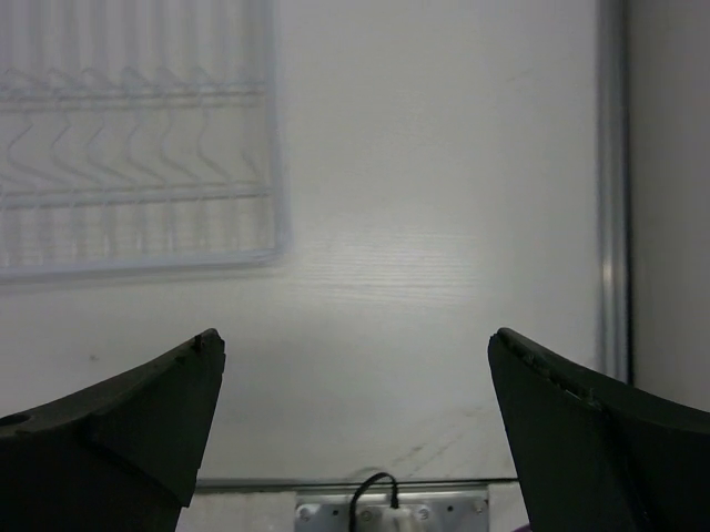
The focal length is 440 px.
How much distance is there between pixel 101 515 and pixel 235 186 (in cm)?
41.0

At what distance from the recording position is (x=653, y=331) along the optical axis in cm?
49.6

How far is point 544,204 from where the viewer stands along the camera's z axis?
1.638ft

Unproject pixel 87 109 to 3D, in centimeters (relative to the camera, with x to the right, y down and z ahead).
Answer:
(-27.7, -16.1, 44.7)

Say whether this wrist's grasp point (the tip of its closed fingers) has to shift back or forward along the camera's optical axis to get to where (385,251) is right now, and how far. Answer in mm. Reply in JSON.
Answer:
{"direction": "forward", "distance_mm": 325}

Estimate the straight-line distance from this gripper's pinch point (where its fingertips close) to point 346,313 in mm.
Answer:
318

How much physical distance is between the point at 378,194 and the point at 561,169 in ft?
0.716

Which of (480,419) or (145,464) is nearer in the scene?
(145,464)

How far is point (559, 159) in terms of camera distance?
1.658 feet

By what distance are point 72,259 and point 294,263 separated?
0.722 ft

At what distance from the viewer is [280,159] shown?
18.34 inches

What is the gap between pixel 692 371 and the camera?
0.448 meters

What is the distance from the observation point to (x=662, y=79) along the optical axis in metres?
0.490

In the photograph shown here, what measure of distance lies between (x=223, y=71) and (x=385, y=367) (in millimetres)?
358

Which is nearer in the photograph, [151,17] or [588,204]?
[151,17]

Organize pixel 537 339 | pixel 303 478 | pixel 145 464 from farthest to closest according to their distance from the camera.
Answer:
pixel 537 339 → pixel 303 478 → pixel 145 464

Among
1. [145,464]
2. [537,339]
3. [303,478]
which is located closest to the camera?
[145,464]

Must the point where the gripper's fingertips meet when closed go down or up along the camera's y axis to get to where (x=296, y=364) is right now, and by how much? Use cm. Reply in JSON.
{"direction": "down", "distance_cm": 7.8}

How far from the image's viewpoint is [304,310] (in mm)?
460

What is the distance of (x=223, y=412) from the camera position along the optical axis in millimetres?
445

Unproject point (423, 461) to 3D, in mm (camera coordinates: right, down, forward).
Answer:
(70, 208, 467)

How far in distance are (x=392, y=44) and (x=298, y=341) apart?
1.124 feet

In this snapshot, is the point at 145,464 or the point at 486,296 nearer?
the point at 145,464

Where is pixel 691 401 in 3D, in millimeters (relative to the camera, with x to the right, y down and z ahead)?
(345, 140, 447)

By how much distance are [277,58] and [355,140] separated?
0.398 feet

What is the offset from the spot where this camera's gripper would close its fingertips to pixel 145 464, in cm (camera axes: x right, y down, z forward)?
(-4.4, 2.0, -5.4)

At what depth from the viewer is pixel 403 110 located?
0.485 meters
